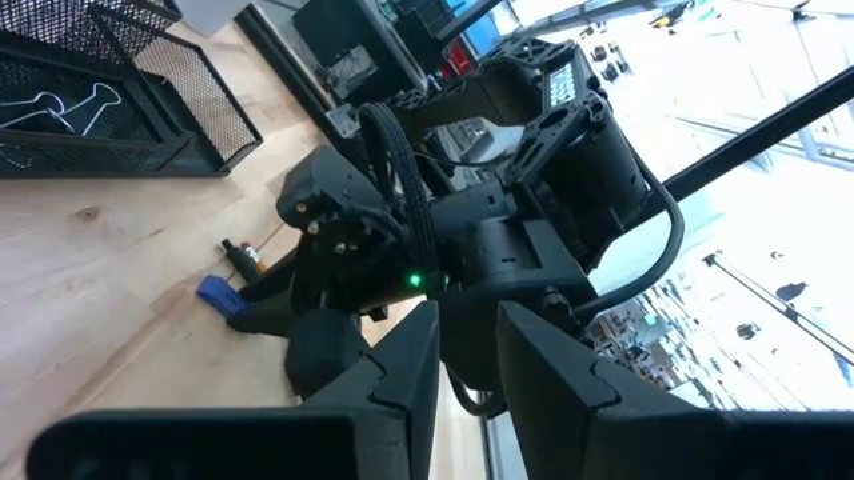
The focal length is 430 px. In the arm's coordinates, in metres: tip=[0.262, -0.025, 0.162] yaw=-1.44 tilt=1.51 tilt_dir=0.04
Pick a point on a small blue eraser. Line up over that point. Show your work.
Small blue eraser: pixel (215, 291)
Where the gripper would land: below the image
Gap right in the image ~ -0.017 m
Gap up in the image ~ 0.157 m
Image right, in the arm's axes = (cos(yaw), sin(yaw)) = (cos(-1.44), sin(-1.44)) = (0.130, -0.991)
Image up, in the arm's axes = (-sin(yaw), cos(yaw)) = (0.991, 0.130)
Move = gap right * image right + gap up * image up = -0.017 * (0.130, -0.991) + 0.157 * (0.991, 0.130) = (0.153, 0.037) m
New position = tip + move = (0.262, -0.025) + (0.153, 0.037) = (0.415, 0.012) m
Distance to move = sqrt(0.153**2 + 0.037**2) = 0.157 m
Lined up to begin with (within 0.02 m)? 0.157 >= 0.02, so no
